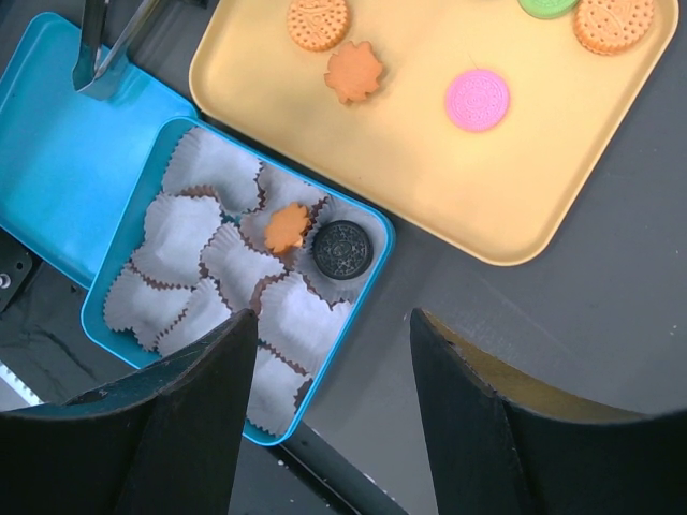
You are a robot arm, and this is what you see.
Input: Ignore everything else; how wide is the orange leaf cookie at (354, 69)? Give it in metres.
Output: 0.038 metres.
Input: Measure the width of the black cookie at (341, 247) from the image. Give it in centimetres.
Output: 4.6 centimetres.
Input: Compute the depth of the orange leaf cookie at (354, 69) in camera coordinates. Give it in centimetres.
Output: 31.4 centimetres.
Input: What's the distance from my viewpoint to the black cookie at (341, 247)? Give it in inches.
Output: 12.8 inches.
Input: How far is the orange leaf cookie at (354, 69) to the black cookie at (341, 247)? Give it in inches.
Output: 5.3 inches.
